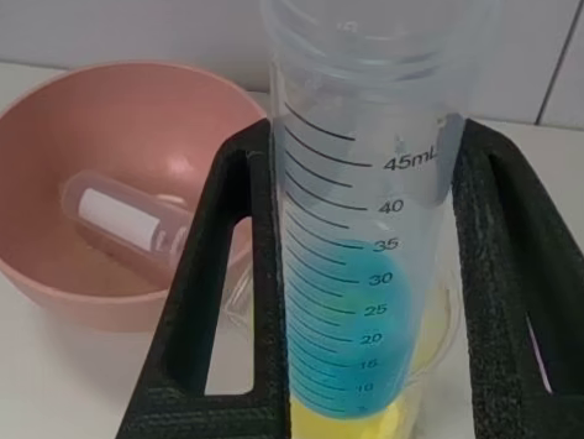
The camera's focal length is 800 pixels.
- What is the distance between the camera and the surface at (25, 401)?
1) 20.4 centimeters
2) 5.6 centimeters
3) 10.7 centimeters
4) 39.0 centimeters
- 4
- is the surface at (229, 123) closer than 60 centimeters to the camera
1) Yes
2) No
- 1
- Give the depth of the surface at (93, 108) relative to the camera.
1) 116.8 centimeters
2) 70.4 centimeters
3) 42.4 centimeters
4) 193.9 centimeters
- 3
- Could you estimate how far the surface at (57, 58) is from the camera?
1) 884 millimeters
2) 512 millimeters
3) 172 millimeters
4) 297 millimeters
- 2
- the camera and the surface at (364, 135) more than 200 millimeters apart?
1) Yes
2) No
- 2
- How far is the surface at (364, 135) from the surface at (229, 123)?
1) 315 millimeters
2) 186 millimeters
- 1
